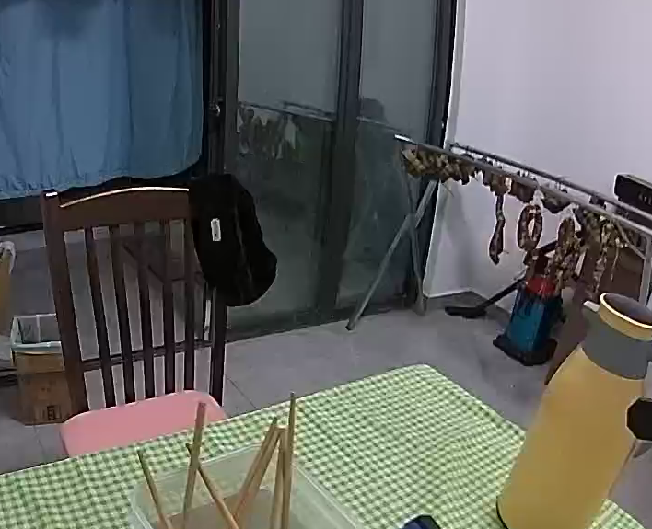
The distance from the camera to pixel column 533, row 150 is 2.86m.
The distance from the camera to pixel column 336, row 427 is 0.83m.
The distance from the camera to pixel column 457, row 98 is 2.88m.
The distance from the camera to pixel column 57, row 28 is 2.66m.
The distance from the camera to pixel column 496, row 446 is 0.85m.
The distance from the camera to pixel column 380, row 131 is 2.75m.
